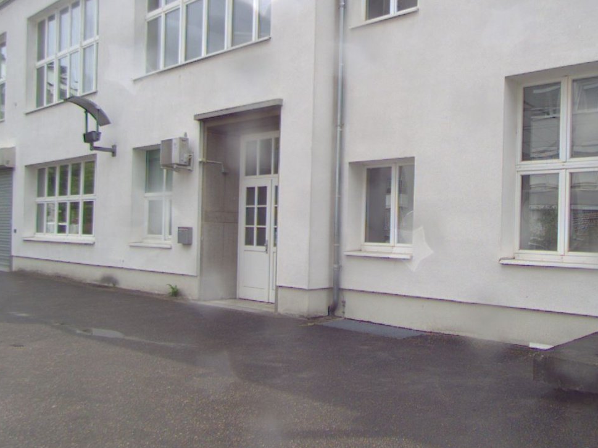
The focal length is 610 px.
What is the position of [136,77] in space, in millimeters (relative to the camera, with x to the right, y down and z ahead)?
(-3607, -3146, 13875)

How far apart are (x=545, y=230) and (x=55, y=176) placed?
13.8 meters

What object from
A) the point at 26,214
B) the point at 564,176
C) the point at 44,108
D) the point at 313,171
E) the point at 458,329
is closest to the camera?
the point at 564,176

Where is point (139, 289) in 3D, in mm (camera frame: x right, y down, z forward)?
(-3366, 1343, 13185)

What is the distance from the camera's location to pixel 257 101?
419 inches

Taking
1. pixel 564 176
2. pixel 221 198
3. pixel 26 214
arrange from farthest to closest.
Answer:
pixel 26 214 → pixel 221 198 → pixel 564 176

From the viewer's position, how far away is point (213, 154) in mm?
12253

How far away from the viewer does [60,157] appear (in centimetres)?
1752

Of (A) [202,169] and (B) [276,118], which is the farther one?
(A) [202,169]

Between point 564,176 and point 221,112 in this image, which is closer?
point 564,176

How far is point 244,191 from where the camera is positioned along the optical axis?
40.8 ft

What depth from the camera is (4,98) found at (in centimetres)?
1995

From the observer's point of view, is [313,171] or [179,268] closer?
[313,171]

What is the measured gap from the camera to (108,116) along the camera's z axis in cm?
1480

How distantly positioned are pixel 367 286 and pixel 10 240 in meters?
13.9

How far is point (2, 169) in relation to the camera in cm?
1996

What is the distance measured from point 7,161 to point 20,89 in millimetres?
2198

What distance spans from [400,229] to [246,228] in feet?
12.0

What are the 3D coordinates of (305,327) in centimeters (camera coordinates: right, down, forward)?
(12, 164, 999)

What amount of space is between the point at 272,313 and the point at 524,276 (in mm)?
4061

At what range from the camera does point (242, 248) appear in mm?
12403

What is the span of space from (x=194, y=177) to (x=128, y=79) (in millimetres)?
3552

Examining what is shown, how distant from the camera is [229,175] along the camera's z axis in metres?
12.4
